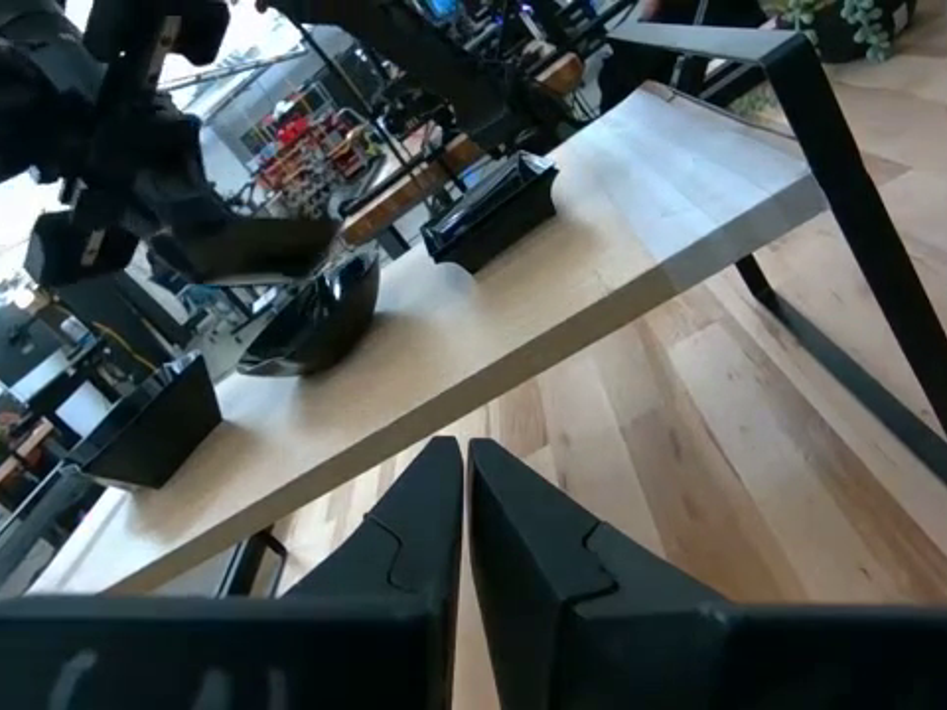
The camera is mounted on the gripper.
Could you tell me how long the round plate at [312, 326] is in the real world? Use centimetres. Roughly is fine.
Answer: 8 cm end to end.
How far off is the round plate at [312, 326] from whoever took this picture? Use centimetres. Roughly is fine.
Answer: 31 cm, roughly.
